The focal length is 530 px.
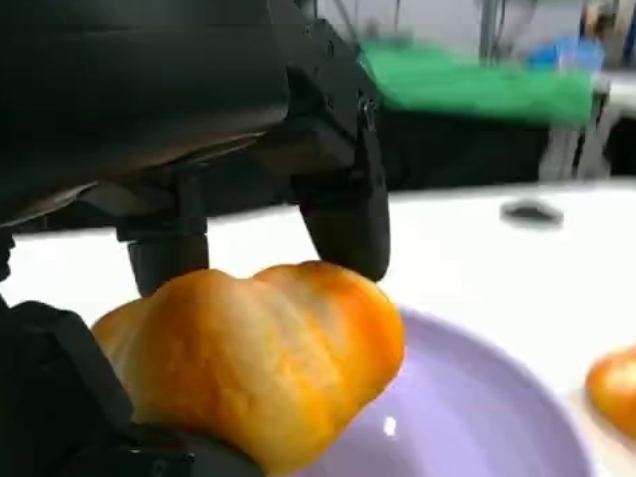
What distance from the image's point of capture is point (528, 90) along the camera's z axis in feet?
2.616

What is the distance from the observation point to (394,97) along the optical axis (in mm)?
753

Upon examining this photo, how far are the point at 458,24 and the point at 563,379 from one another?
2070 mm

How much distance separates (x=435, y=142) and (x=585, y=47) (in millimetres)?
568

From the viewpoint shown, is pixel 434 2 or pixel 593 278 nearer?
pixel 593 278

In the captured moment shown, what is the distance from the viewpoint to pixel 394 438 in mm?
231

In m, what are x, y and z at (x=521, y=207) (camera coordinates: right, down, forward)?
(0.214, -0.033, 0.567)

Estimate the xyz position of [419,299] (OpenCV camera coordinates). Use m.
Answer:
(0.069, 0.042, 0.360)

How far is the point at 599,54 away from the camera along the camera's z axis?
113.2cm

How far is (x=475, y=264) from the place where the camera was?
16.51 inches

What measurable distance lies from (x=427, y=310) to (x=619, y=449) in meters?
0.137

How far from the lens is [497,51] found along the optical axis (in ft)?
4.501

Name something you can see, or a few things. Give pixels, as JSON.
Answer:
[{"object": "roll", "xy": [264, 357]}]

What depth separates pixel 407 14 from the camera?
6.707 ft

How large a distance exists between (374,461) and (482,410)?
0.204 feet

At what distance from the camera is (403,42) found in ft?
4.723

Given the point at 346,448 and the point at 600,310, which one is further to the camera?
the point at 600,310

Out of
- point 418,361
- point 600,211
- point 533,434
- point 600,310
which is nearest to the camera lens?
point 533,434
